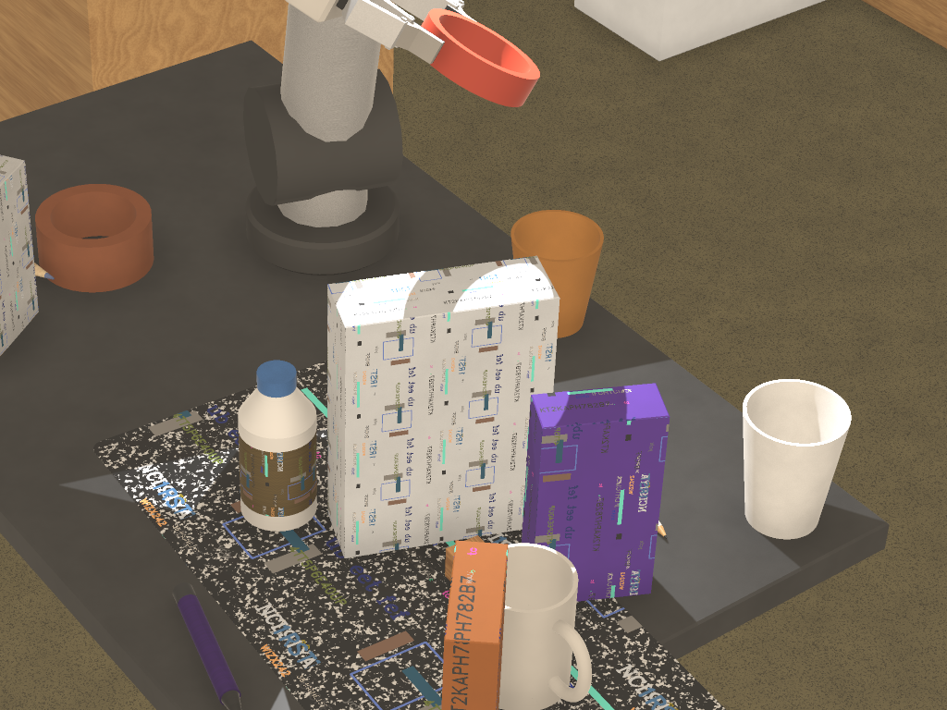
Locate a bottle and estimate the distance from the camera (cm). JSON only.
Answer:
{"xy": [277, 451], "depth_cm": 182.2}

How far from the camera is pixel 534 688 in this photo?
1.709 meters

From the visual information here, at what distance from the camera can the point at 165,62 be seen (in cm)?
308.0

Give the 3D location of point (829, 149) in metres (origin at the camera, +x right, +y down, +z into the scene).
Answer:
(0.523, -0.303, 3.522)

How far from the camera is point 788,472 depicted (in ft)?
6.013

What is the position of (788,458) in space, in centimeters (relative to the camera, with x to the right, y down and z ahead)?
(24.0, 7.8, 182.2)

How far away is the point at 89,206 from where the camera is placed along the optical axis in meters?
2.167

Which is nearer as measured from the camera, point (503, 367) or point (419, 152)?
point (503, 367)

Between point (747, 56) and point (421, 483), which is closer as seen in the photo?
point (421, 483)

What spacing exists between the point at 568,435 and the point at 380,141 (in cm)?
48.4

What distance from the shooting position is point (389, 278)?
176.3cm

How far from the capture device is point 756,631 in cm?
269.2

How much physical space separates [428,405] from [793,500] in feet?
0.985

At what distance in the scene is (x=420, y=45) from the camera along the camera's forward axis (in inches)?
66.48

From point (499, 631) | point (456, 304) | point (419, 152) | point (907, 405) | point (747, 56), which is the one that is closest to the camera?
point (499, 631)

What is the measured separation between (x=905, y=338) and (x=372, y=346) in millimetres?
1558

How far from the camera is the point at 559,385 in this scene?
2033mm

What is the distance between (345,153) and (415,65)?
1.602 meters
